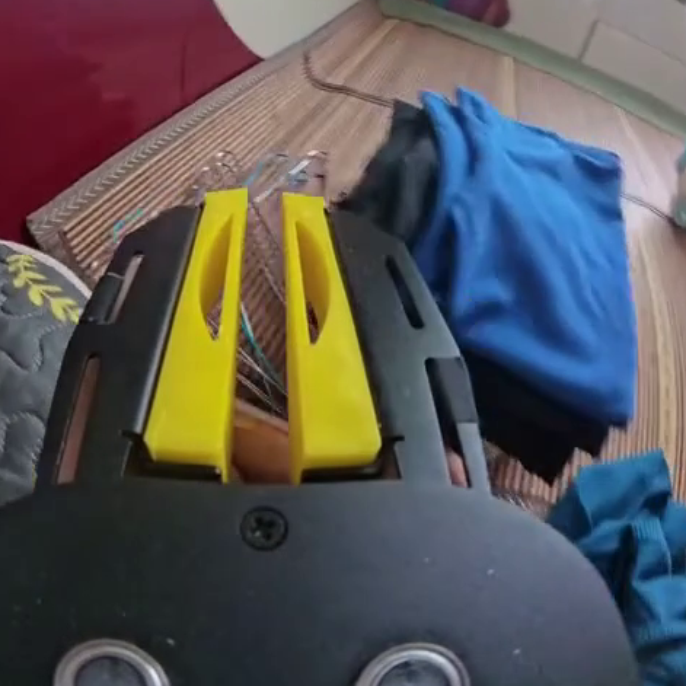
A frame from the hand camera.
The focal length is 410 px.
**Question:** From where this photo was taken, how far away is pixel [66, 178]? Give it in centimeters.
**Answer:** The estimated depth of pixel [66, 178] from the camera is 34.8cm.

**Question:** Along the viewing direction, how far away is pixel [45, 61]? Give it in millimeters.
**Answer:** The depth of pixel [45, 61] is 255mm.

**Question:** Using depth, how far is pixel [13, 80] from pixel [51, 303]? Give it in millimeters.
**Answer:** distance from pixel [13, 80] to pixel [51, 303] is roughly 223mm

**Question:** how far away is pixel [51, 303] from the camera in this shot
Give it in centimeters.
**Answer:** Seen from the camera, pixel [51, 303] lies at a depth of 24.8cm.

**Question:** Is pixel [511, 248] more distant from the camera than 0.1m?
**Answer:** Yes

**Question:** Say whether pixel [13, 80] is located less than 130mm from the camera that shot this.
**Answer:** No

